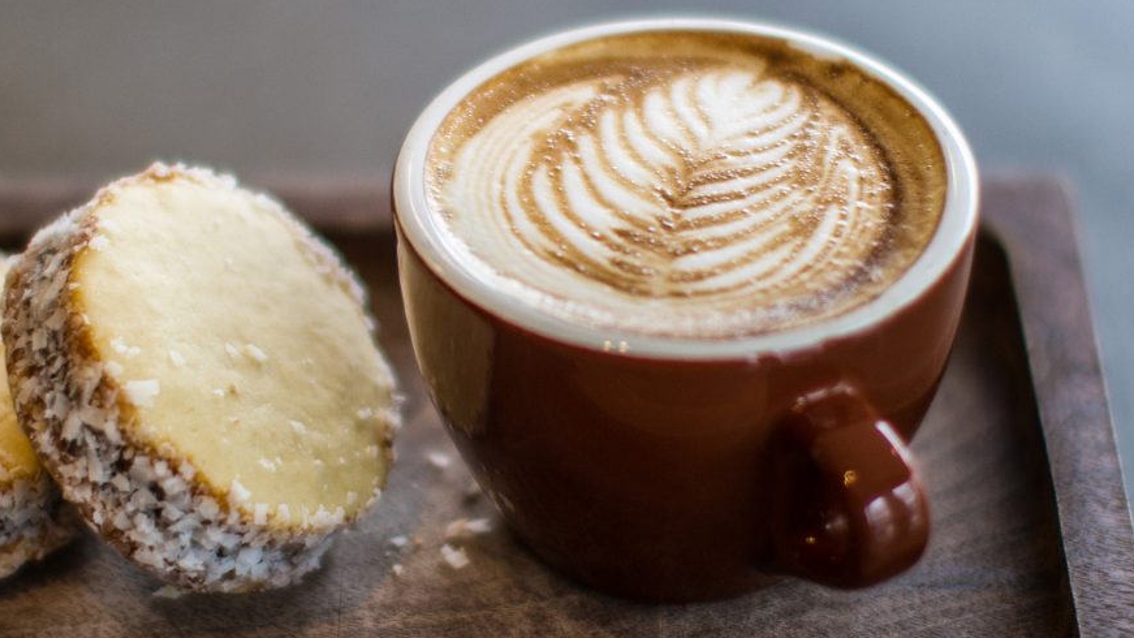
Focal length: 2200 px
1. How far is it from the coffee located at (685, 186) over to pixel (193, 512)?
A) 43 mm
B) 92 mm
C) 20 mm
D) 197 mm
B) 92 mm
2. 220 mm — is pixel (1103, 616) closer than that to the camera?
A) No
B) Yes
A) No
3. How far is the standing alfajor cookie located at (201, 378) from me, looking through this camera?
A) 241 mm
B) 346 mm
B) 346 mm
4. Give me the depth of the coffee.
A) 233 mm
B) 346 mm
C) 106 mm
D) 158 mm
B) 346 mm
